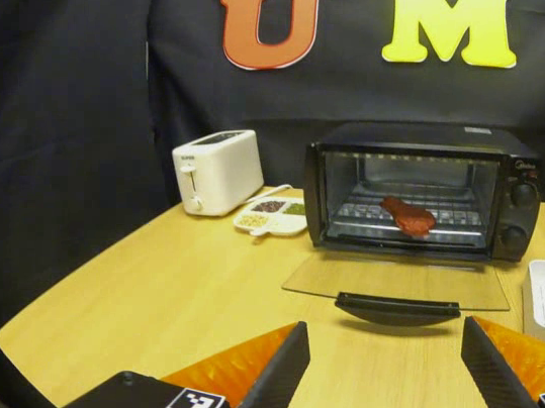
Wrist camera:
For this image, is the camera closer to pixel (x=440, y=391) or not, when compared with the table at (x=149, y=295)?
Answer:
yes
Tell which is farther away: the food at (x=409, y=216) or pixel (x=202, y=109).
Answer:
pixel (x=202, y=109)
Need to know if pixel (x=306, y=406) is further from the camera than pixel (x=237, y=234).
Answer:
no
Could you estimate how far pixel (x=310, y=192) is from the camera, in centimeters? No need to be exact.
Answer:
~46 centimetres
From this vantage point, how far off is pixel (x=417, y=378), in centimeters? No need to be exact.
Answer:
~23 centimetres
